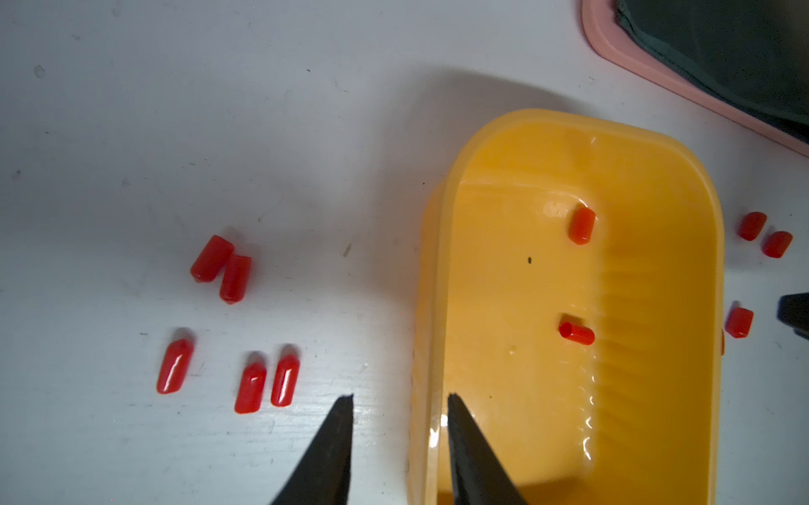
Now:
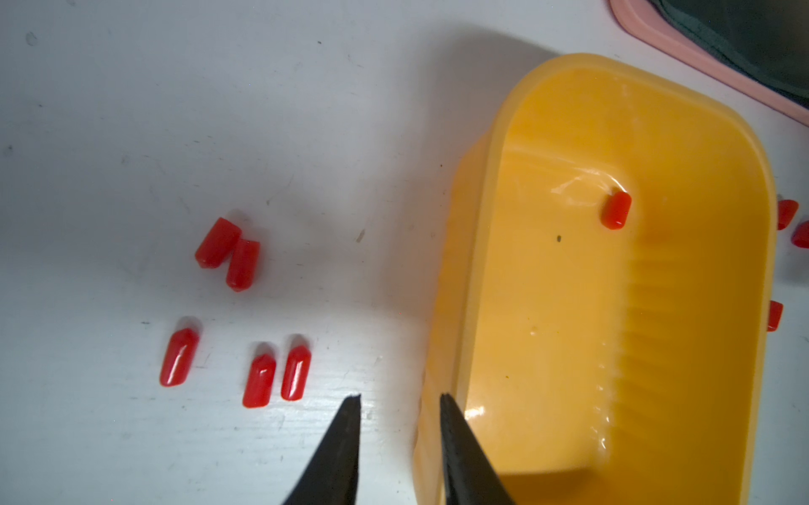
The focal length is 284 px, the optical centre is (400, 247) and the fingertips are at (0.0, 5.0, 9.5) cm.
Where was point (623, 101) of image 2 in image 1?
[579, 141]
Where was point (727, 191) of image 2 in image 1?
[683, 211]
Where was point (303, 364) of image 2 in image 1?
[292, 372]
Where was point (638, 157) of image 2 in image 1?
[598, 180]
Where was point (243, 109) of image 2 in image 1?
[236, 133]
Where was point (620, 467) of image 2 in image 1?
[606, 472]
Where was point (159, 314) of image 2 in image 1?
[156, 326]
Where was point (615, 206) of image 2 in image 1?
[581, 223]
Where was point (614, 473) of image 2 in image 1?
[600, 480]
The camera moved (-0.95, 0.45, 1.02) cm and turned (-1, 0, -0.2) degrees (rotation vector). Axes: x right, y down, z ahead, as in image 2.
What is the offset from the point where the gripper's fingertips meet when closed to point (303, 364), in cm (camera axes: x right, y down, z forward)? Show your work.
Same point in image 1: (292, 372)
Lens distortion: small
Corrected for the turn = (292, 372) rotated by (1, 0, 0.2) degrees = (292, 366)
Shift in x = 292 - 303 = -11 px
Pixels from centre = 292 - 400 = -108 px
Depth = (focal length * move right - pixels from centre * move ahead) / shift = (284 * (-0.95) - (-108) * 1.02) / (-11) = (-269.8 - (-110.16)) / (-11) = -159.64 / (-11) = 14.5 cm
Right of the camera ≈ -5.0 cm
Down from the camera ≈ 5.6 cm
From the fingertips = (right, down, depth) - fingertips = (-5.0, 5.6, 14.5) - (0.0, 5.0, 9.5) = (-5.0, 0.6, 5.0) cm
Between the fingers? no
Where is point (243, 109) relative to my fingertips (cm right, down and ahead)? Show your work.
Same point in image 1: (236, 133)
Lens distortion: small
Corrected for the turn = (236, 133) rotated by (1, 0, 0.2) degrees = (235, 127)
Shift in y = 127 - 109 = 18 px
Pixels from centre = 127 - 247 = -120 px
Depth = (focal length * move down - pixels from centre * move ahead) / shift = (284 * 0.45 - (-120) * 1.02) / 18 = (127.8 - (-122.4)) / 18 = 250.2 / 18 = 13.9 cm
Right of the camera ≈ -7.7 cm
Down from the camera ≈ -6.4 cm
From the fingertips = (right, down, depth) - fingertips = (-7.7, -6.4, 13.9) - (0.0, 5.0, 9.5) = (-7.7, -11.4, 4.4) cm
Between the fingers? no
